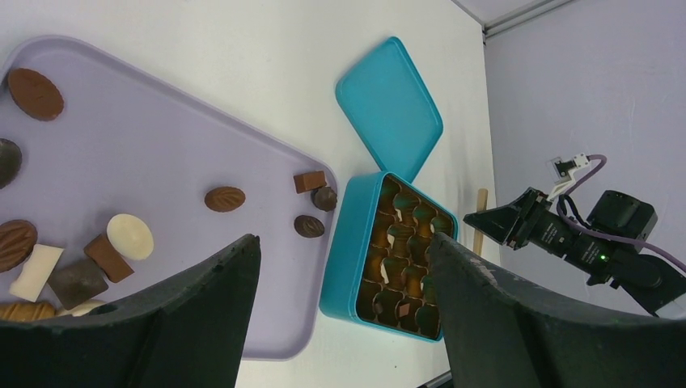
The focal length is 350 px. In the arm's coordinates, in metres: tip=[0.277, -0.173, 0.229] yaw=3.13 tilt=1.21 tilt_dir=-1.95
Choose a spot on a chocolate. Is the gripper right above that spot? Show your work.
Chocolate: pixel (18, 230)
Where the gripper would land: (176, 249)
Gap right in the image ≈ -0.104 m
Gap up in the image ≈ 0.012 m
Image right, in the arm's axes = (cos(yaw), sin(yaw)) = (cos(3.13), sin(3.13)) = (-1.000, 0.012)
Image up, in the arm's axes = (-sin(yaw), cos(yaw)) = (-0.012, -1.000)
Move = gap right × image right + gap up × image up = -0.104 × (-1.000, 0.012) + 0.012 × (-0.012, -1.000) = (0.104, -0.013) m
New position = tip + move = (0.277, -0.173) + (0.104, -0.013) = (0.381, -0.186) m
Distance to move = √(0.104² + (-0.013)²) = 0.105 m
Lined up (within 0.02 m)? 0.105 ≥ 0.02, so no
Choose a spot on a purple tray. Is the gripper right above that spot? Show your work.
Purple tray: pixel (139, 147)
Where the gripper would land: (176, 249)
Gap right in the image ≈ -0.037 m
Gap up in the image ≈ 0.085 m
Image right, in the arm's axes = (cos(yaw), sin(yaw)) = (cos(3.13), sin(3.13)) = (-1.000, 0.012)
Image up, in the arm's axes = (-sin(yaw), cos(yaw)) = (-0.012, -1.000)
Move = gap right × image right + gap up × image up = -0.037 × (-1.000, 0.012) + 0.085 × (-0.012, -1.000) = (0.036, -0.085) m
New position = tip + move = (0.277, -0.173) + (0.036, -0.085) = (0.313, -0.258) m
Distance to move = √(0.036² + (-0.085)²) = 0.092 m
Lined up (within 0.02 m)? 0.092 ≥ 0.02, so no
